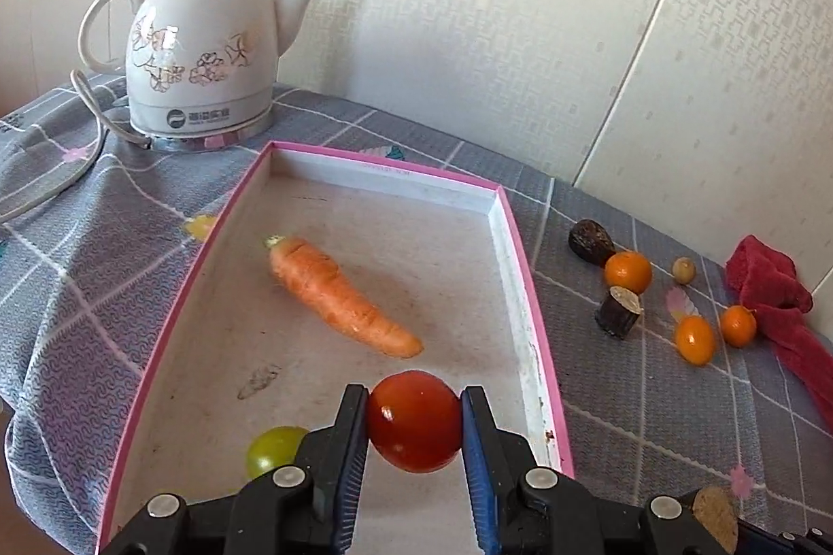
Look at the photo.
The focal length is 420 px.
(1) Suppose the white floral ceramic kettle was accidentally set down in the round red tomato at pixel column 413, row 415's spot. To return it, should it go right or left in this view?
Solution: left
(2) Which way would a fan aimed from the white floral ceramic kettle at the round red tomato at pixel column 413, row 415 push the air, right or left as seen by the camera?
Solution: right
